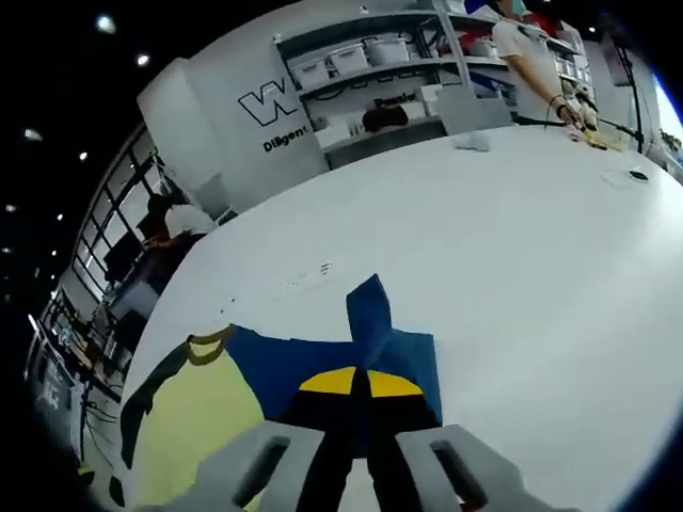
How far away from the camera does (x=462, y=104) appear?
87.1 centimetres

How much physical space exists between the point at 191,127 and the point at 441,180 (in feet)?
8.214

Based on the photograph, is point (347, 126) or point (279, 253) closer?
point (279, 253)

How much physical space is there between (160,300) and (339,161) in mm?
2019

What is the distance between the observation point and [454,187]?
42.3 centimetres

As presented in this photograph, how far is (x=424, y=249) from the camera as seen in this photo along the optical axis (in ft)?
1.045

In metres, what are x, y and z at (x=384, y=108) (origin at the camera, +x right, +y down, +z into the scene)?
(0.263, -1.349, 1.556)

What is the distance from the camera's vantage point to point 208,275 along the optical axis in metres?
0.536

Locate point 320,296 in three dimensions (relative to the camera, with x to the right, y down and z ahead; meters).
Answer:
(-0.048, 0.042, 0.321)

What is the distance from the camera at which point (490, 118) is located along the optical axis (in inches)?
34.06

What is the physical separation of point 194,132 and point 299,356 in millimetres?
2559

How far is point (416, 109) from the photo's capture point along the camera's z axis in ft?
5.198

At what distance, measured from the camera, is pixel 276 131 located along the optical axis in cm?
198.2

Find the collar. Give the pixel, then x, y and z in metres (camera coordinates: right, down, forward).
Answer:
[208, 344], at (-0.250, 0.133, 0.314)

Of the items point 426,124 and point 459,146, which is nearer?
point 459,146

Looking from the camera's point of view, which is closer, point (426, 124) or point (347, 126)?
point (347, 126)

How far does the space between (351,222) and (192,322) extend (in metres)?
0.416

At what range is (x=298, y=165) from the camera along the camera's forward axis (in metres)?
2.237
